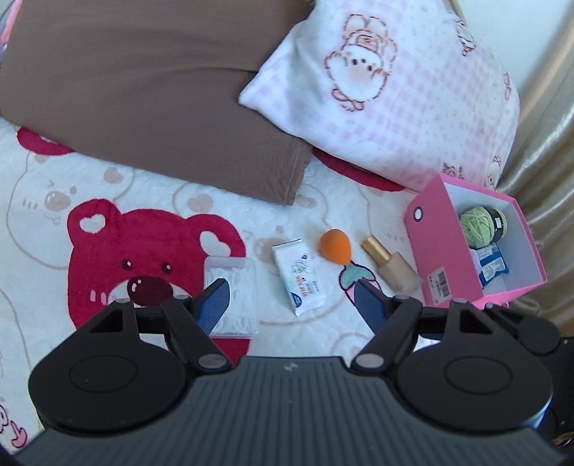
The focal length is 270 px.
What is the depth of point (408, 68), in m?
0.33
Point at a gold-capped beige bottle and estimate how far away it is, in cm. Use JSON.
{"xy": [389, 267], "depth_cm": 35.6}
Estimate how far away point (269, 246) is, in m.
0.34
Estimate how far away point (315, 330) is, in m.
0.30
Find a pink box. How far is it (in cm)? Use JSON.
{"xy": [436, 244], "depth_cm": 35.7}
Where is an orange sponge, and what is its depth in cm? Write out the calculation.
Location: (335, 246)
Endpoints: (334, 229), (334, 263)
Size in the image = 263 − 229 = 34 px
Actual size ≈ 4.6 cm
Distance = focal length × actual size / size in the image = 270 × 4.6 / 34 = 36.5 cm
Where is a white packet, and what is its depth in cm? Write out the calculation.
Location: (300, 278)
Endpoints: (289, 242), (314, 309)
Size in the image = √((314 − 289)² + (309 − 242)²) = 72 px
Actual size ≈ 8.8 cm
Distance = focal length × actual size / size in the image = 270 × 8.8 / 72 = 33.0 cm
